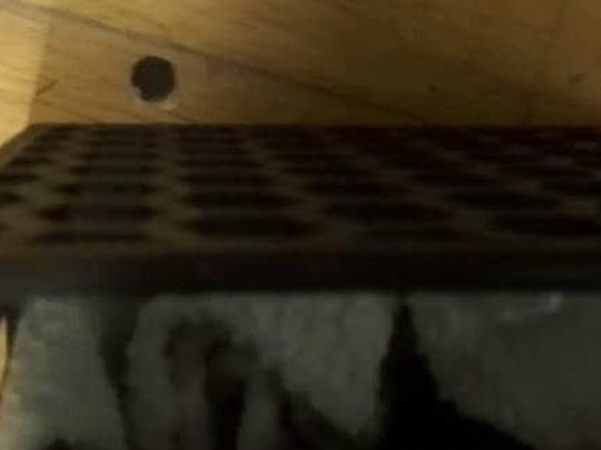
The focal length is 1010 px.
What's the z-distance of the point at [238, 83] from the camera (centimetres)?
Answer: 21.6 cm.
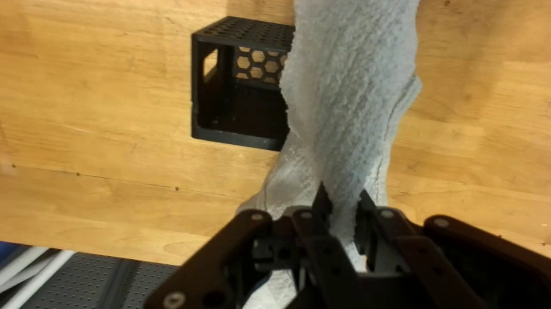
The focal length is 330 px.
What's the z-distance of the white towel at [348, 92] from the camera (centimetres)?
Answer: 13.5 cm.
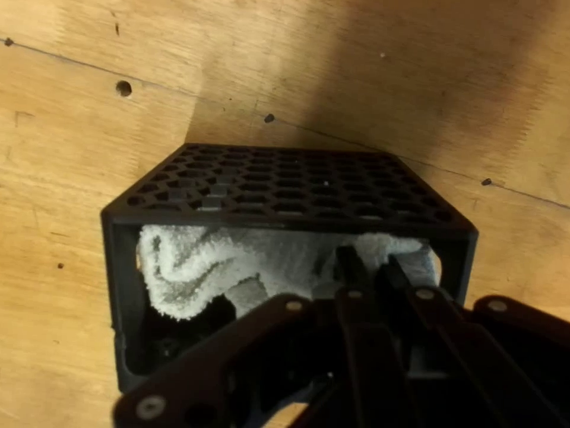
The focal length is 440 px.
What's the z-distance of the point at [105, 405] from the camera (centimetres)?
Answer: 34.8 cm.
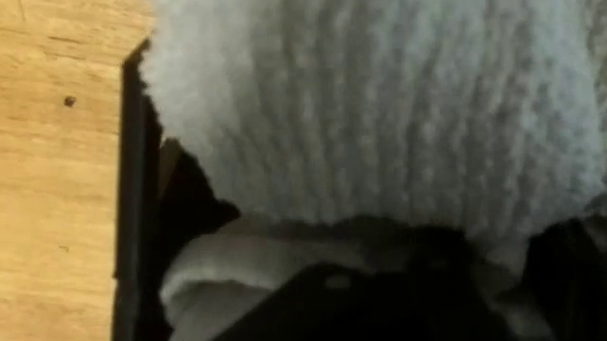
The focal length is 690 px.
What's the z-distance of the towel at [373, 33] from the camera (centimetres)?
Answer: 11.6 cm.
